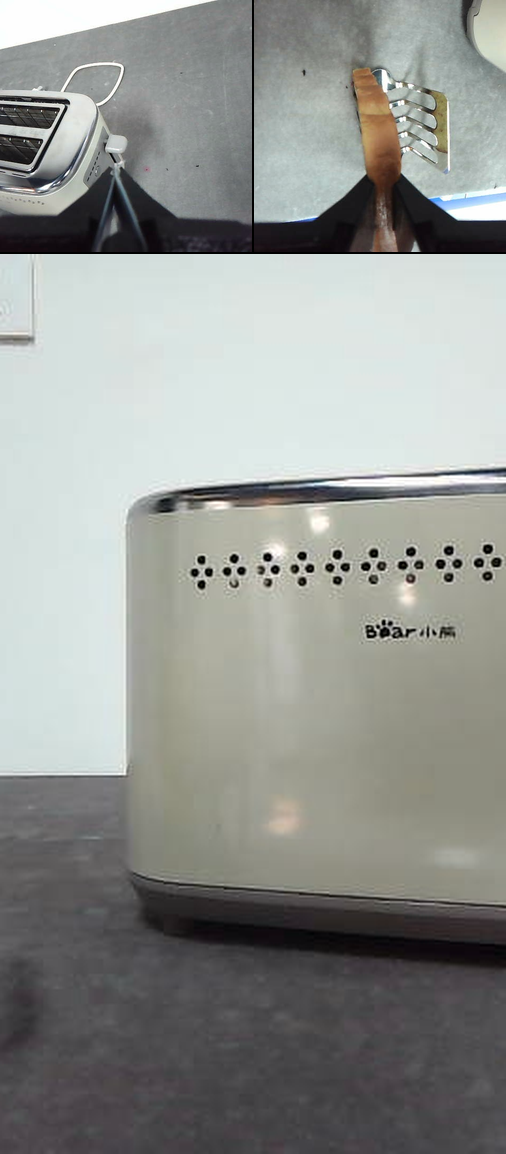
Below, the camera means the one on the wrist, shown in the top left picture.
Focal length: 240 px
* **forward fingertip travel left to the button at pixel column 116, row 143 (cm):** 17.8
